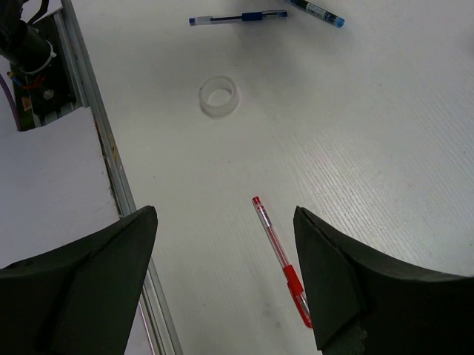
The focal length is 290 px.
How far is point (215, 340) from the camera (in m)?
0.304
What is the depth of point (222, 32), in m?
0.428
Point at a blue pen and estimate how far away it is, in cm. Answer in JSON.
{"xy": [262, 15], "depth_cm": 41.6}
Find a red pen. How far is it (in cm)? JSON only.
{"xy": [295, 286], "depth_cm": 30.0}
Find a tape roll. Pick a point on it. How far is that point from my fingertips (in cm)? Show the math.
Where the fingertips would meet: at (224, 214), depth ~ 14.9 cm
Tape roll: at (218, 83), depth ~ 40.1 cm
Forward = object depth - fingertip depth = 40.1 - 14.9 = 25.2 cm
Right of the fingertips ~ -2.0 cm
Down from the fingertips ~ -15.3 cm
Distance = sqrt(forward**2 + right**2 + down**2) = sqrt(25.2**2 + (-2.0)**2 + (-15.3)**2) = 29.5 cm
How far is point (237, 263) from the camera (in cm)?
32.4
